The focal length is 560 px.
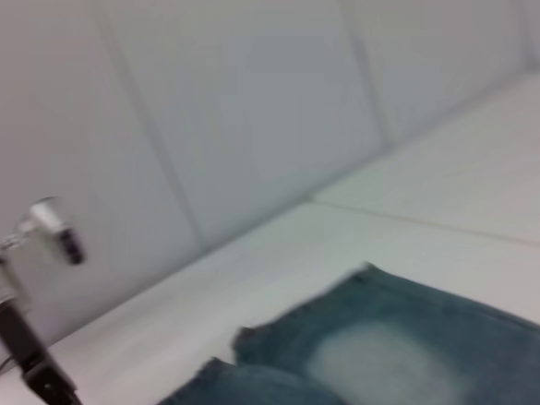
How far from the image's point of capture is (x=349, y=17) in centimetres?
93.2

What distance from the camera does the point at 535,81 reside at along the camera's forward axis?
1.050 meters

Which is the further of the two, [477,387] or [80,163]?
[80,163]

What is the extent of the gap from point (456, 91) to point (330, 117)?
277mm

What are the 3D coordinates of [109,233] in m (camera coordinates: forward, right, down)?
(0.836, -0.239, 0.047)

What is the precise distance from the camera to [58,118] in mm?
777

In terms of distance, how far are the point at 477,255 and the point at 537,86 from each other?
589mm

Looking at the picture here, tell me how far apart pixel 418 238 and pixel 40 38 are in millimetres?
552

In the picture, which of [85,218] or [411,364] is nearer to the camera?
[411,364]

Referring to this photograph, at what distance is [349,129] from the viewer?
978 mm

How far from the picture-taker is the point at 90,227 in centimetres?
82.2

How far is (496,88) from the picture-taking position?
1.104 m

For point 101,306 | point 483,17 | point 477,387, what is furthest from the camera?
point 483,17

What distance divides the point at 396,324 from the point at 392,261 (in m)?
0.123

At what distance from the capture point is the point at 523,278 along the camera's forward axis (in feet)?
1.646

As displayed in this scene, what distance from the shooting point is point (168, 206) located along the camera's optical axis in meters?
0.867

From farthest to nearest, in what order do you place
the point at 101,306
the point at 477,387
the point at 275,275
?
the point at 101,306 → the point at 275,275 → the point at 477,387

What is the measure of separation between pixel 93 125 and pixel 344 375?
51.7 centimetres

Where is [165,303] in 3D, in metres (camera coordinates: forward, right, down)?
(0.786, -0.146, 0.142)

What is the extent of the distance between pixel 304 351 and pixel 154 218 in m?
0.405

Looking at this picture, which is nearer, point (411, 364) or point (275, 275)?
point (411, 364)

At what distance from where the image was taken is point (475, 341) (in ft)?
1.470

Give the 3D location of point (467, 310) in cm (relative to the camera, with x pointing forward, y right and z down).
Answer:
(48.7, 17.1, 9.3)
